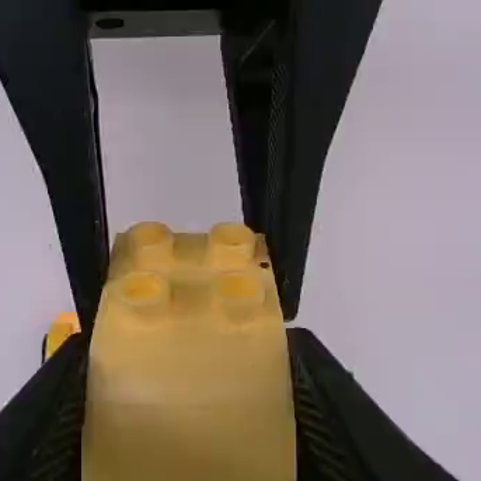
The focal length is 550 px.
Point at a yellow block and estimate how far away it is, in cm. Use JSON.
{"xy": [190, 405], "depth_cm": 8.2}
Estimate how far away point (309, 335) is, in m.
0.087
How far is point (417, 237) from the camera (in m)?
0.348
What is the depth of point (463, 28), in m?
0.414
